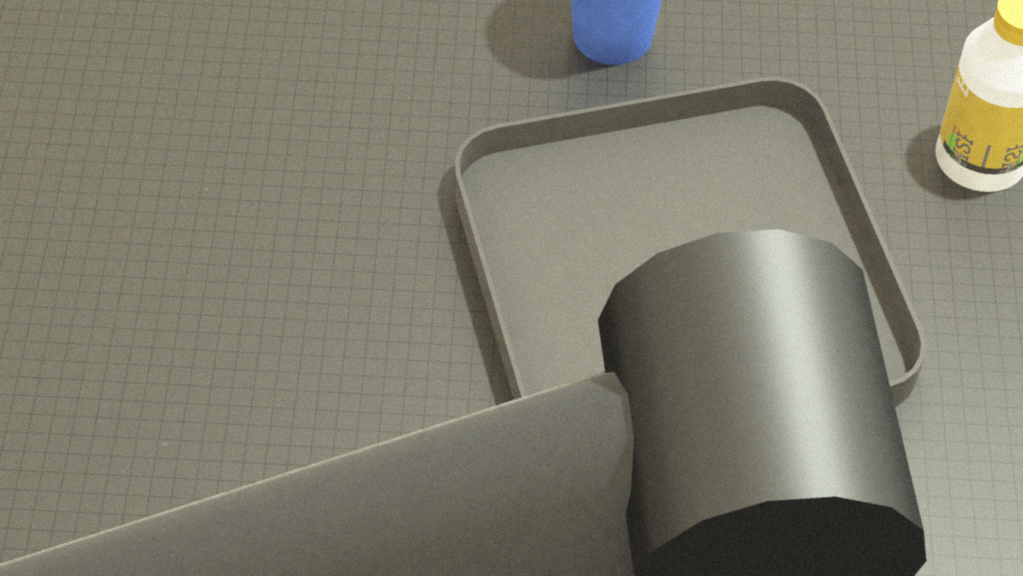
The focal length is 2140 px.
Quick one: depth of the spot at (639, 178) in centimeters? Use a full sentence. The distance between the lens and the spot at (639, 178) is 120.5 centimeters.
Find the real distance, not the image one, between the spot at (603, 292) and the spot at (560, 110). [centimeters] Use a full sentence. In the real scene, the spot at (603, 292) and the spot at (560, 110) are separated by 13.3 centimeters, point to point.
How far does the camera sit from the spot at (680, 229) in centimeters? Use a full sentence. From the viewpoint of this photo, the spot at (680, 229) is 118.5 centimeters away.
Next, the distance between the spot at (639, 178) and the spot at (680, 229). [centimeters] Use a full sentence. In the real scene, the spot at (639, 178) and the spot at (680, 229) are separated by 4.2 centimeters, point to point.
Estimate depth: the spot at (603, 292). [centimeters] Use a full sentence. Along the camera's viewing axis, the spot at (603, 292) is 115.9 centimeters out.
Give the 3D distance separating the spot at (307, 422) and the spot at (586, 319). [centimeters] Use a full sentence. From the spot at (307, 422) to the spot at (586, 319) it is 16.0 centimeters.
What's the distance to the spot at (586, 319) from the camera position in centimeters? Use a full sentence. Measured from the camera, the spot at (586, 319) is 114.8 centimeters away.
